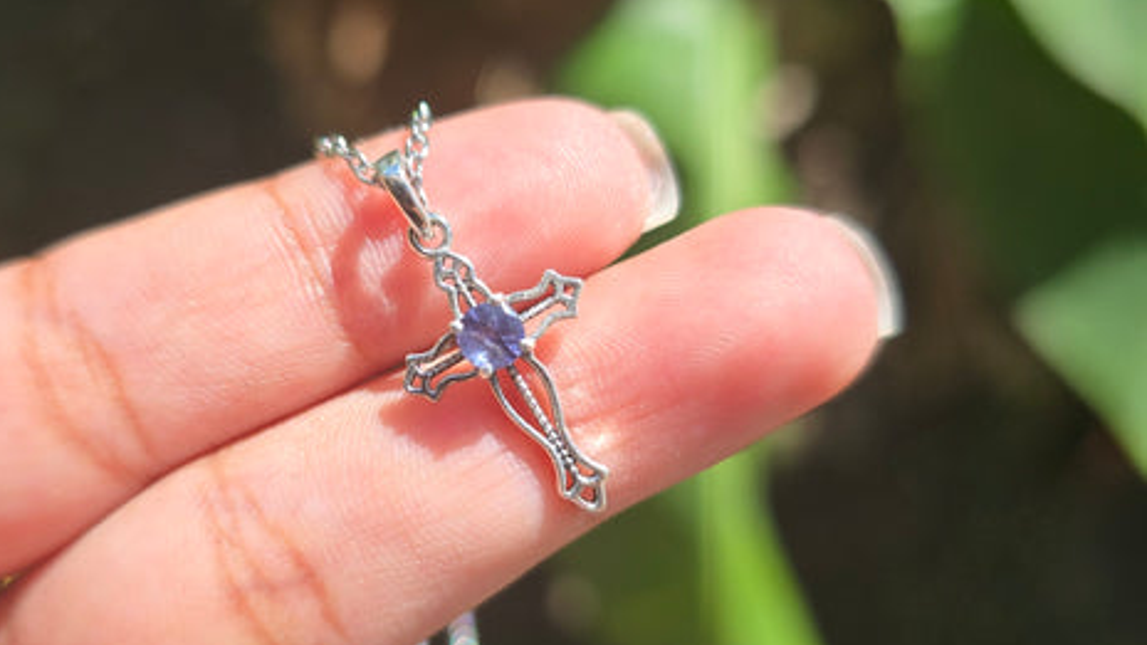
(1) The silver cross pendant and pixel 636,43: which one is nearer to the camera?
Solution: The silver cross pendant
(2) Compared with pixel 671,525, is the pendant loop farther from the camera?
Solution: No
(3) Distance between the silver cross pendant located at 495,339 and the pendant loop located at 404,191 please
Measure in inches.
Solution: About 0.5 in
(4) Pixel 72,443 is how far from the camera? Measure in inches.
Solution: About 6.1 in
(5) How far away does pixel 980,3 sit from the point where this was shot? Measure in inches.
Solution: About 7.4 in
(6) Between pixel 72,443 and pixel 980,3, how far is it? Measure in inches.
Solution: About 3.4 in
